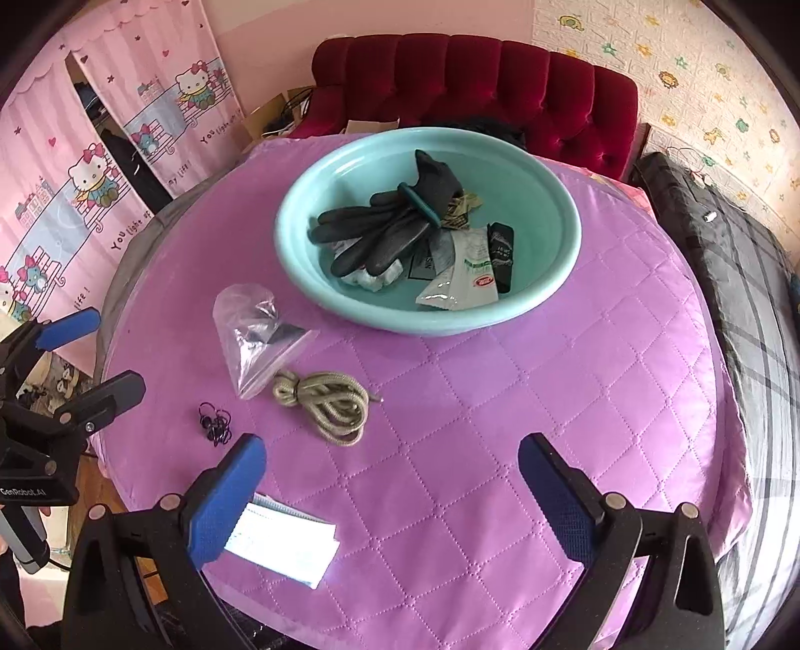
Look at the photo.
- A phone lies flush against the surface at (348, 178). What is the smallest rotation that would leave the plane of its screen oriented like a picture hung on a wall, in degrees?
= 19
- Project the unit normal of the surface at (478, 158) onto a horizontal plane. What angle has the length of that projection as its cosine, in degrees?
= 28
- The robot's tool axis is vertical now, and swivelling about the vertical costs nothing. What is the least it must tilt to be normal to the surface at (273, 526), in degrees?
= 35
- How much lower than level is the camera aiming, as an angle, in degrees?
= 60
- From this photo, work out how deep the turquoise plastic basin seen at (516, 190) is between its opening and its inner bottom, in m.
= 0.097
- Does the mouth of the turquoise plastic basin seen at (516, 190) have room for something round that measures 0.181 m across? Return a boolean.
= True
